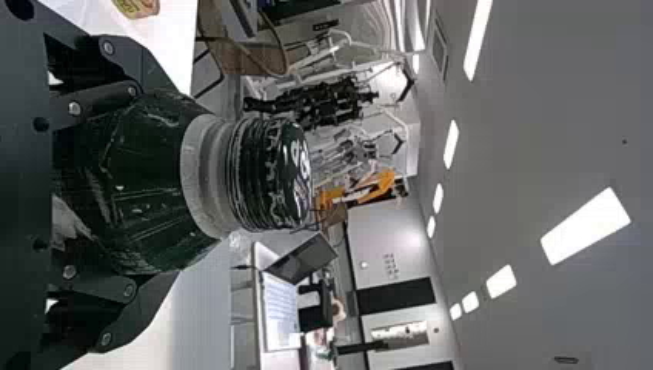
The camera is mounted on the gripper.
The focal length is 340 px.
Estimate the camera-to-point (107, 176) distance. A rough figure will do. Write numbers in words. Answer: four inches
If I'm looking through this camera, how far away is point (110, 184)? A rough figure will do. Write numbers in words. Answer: four inches
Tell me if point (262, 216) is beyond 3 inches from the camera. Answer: yep
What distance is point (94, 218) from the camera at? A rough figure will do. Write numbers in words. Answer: four inches
